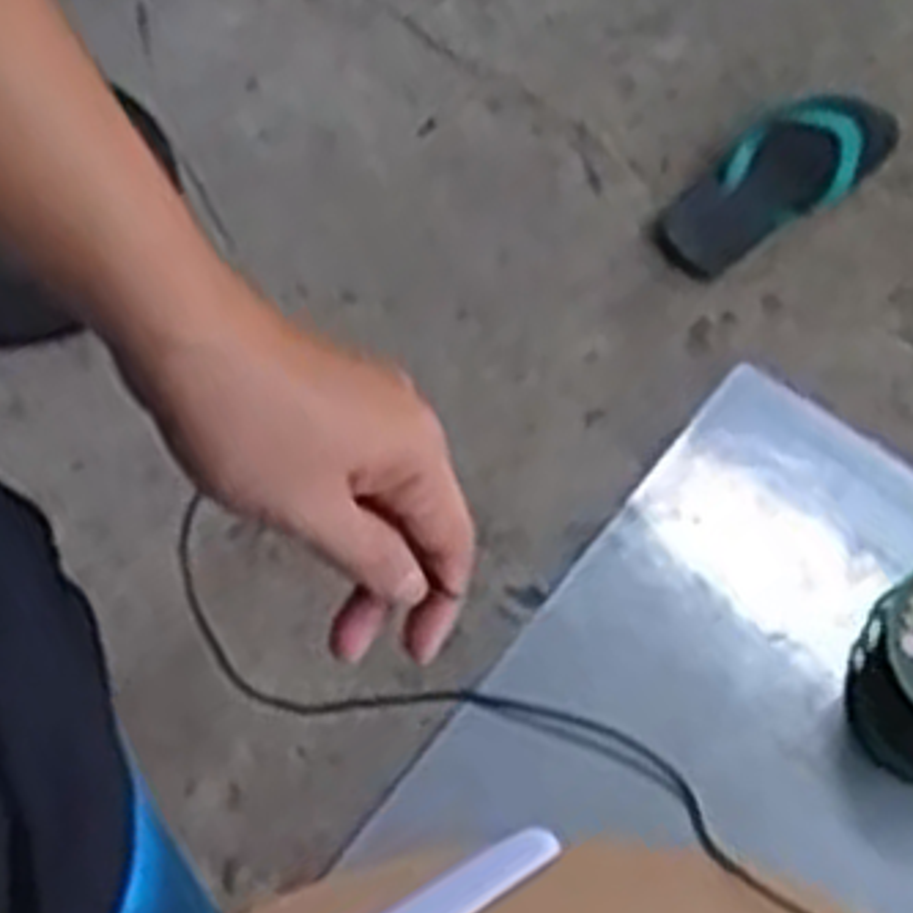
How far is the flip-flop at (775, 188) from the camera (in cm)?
169.4
